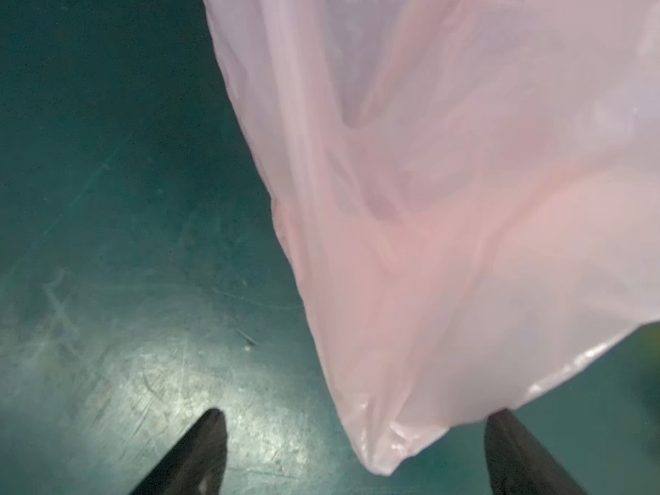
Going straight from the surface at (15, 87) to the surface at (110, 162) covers 3.2 cm.
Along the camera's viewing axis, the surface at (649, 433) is 28.8 cm out.
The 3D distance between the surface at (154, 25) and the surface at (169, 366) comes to 12.2 cm.
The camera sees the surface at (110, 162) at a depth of 13.4 cm.
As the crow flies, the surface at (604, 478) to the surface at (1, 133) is 41.3 cm.
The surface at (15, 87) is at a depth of 12.2 cm.
